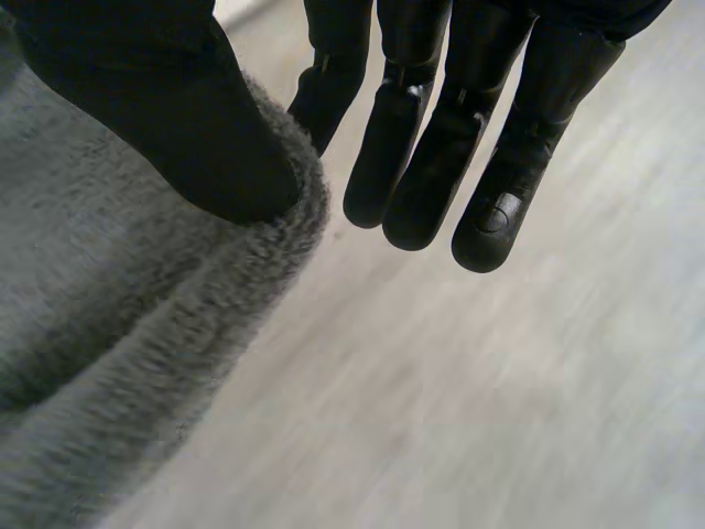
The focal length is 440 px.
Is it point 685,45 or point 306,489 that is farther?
point 685,45

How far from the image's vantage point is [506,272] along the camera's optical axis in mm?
618

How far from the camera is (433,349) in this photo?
1.923ft

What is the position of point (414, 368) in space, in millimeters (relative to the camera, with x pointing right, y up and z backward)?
(88, -144, -579)

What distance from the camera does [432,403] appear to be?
56.0 cm

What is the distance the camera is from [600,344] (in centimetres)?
57.0

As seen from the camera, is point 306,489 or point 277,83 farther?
point 277,83

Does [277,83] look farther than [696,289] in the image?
Yes

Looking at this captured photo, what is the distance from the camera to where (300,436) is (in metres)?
0.56

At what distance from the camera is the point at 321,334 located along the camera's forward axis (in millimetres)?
607

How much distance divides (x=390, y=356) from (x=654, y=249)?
0.41 m

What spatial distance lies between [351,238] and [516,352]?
0.28 metres

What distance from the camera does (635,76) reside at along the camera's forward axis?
0.73 metres

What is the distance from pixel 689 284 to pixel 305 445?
561mm

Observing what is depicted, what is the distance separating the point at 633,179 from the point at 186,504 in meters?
0.78

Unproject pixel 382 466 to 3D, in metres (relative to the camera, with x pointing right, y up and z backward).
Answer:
(0.042, -0.256, -0.538)

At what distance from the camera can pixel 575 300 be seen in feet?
1.95

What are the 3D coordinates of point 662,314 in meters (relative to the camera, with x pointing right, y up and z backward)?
(0.421, -0.072, -0.577)

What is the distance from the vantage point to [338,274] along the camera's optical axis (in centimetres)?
63.8

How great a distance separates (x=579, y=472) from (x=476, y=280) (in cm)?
26.6

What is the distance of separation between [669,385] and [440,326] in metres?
0.29
